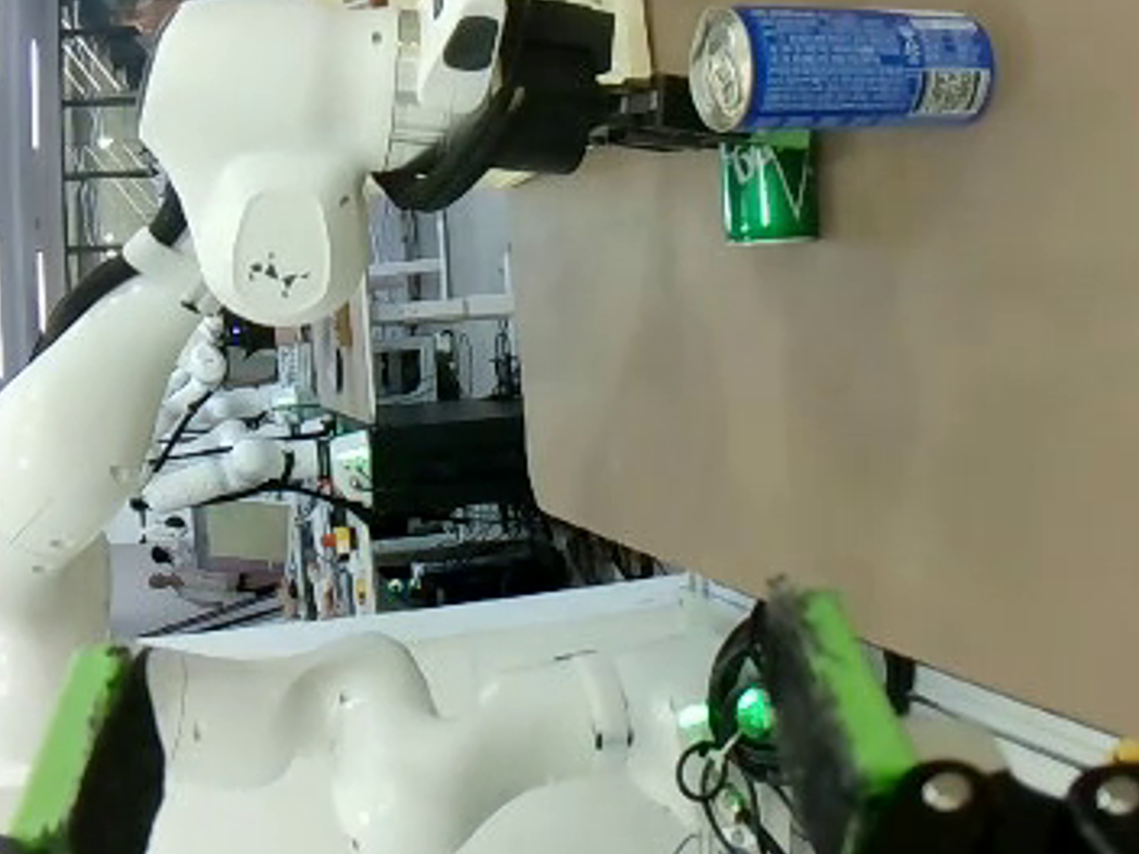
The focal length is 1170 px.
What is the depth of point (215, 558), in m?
3.920
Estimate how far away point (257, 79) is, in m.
0.552
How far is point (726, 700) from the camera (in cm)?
94.8
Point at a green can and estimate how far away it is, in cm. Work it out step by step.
Location: (771, 166)
Edge pixels: (721, 191), (815, 186)
Span in pixels = sqrt((815 - 721)^2 + (191 - 186)^2) = 94 px
Real span: about 5.3 cm
Distance = focal length * real span / span in pixels = 1170 * 5.3 / 94 = 66.0 cm
